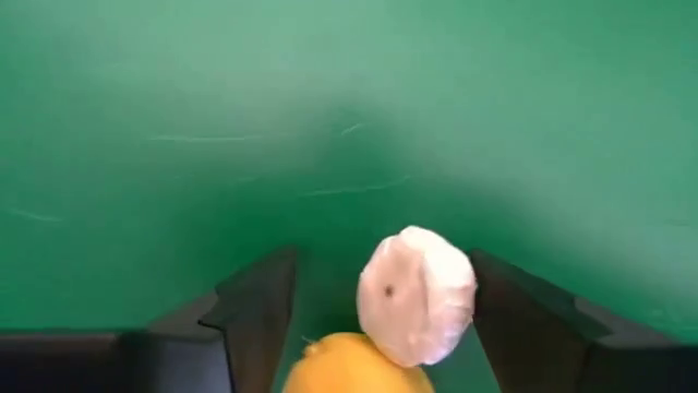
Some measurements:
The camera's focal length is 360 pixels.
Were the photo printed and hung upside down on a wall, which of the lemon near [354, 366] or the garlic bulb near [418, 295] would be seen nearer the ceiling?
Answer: The lemon.
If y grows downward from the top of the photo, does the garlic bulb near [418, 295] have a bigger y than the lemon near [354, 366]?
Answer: No.
